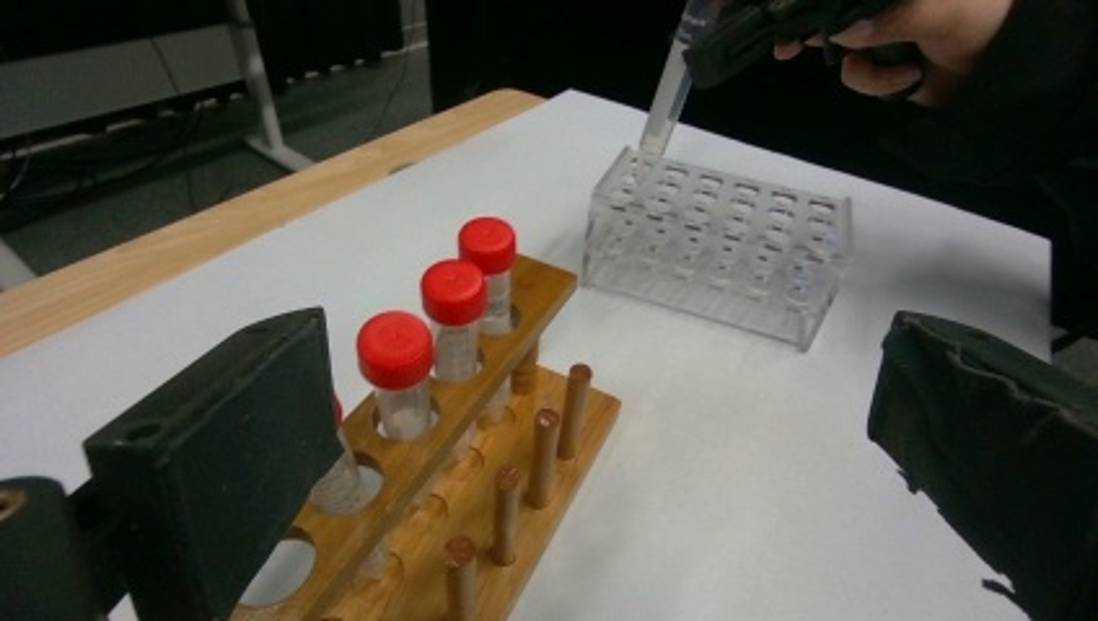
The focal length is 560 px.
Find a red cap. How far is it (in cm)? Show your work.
Location: (394, 335)
Endpoints: (394, 311), (394, 389)
Size in pixels = 389 − 311 = 78 px
Real size ≈ 2.2 cm
Depth = focal length × real size ÷ size in pixels = 560 × 2.2 ÷ 78 = 15.8 cm
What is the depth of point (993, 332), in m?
0.383
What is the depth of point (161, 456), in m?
0.054
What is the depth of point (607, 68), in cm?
127.7
